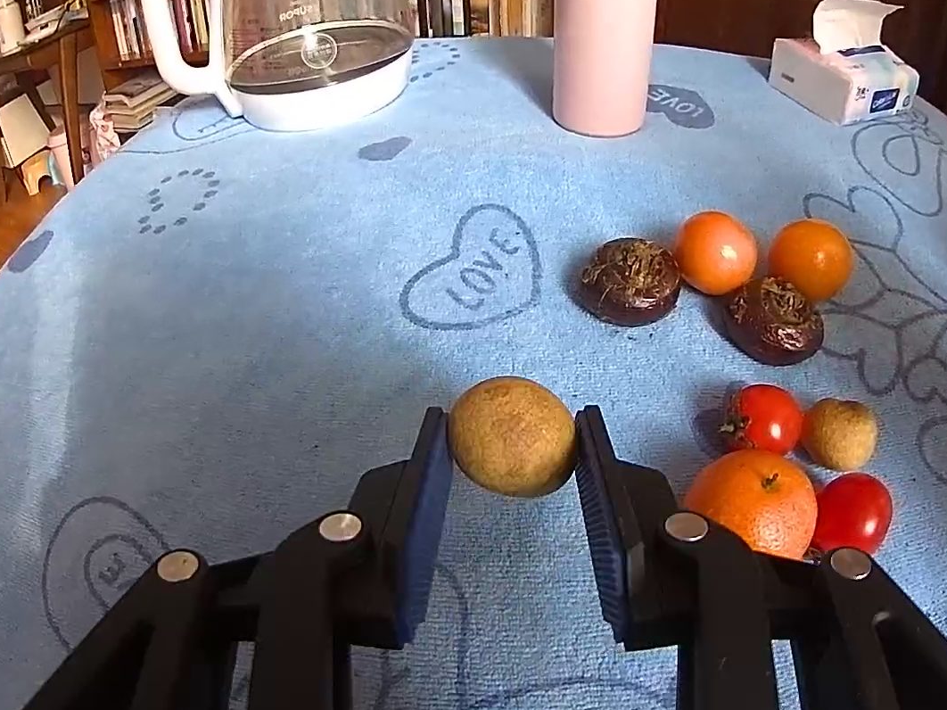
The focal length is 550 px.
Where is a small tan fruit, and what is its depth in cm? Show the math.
Location: (510, 433)
Endpoints: (448, 437), (575, 437)
Apparent size = 575 - 448 = 127 px
Physical size: about 2.6 cm
Distance = focal length * physical size / apparent size = 550 * 2.6 / 127 = 11.3 cm
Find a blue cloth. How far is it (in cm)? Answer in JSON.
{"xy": [228, 327], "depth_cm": 20.7}
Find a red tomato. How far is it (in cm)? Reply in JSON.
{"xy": [763, 416], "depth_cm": 15.8}
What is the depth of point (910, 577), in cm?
12.4
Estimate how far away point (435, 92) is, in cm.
39.1
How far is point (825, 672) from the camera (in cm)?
5.0
